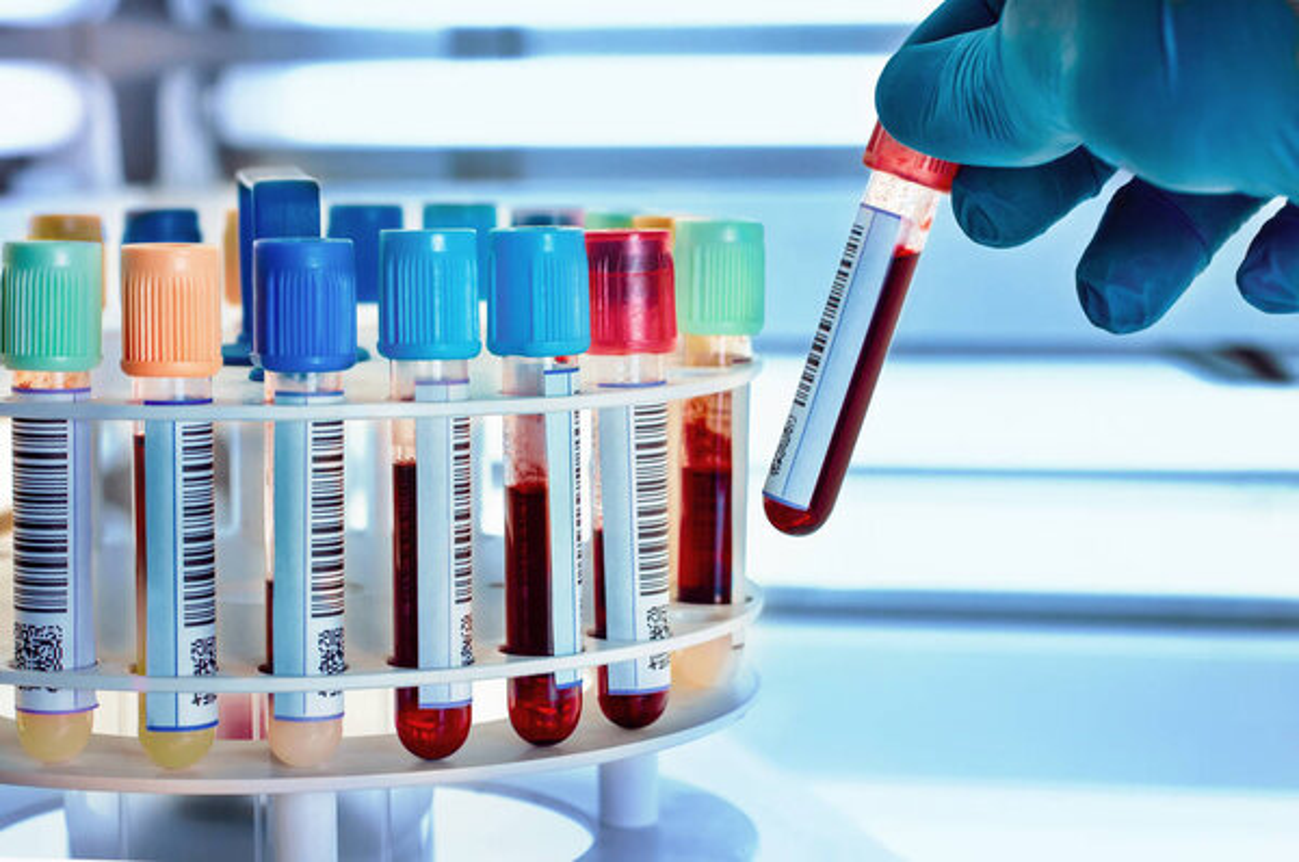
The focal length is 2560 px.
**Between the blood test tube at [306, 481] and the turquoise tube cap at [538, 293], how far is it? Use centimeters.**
5.8

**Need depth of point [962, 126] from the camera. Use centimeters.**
46.2

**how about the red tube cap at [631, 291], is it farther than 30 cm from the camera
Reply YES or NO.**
YES

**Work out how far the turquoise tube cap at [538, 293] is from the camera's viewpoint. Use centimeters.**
50.2

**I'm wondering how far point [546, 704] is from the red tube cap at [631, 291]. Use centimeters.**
8.6

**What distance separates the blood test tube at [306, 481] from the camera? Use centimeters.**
49.2

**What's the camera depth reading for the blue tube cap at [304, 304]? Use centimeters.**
48.9

